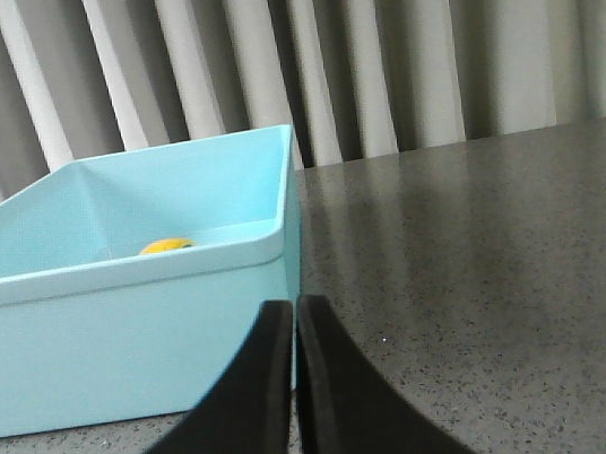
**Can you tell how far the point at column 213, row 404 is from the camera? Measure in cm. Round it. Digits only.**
8

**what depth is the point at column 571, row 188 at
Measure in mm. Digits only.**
525

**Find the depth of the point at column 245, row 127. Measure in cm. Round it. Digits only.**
77

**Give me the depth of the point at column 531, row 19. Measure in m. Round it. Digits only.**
0.67

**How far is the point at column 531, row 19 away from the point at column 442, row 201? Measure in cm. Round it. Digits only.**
29

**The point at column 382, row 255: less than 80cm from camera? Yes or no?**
Yes

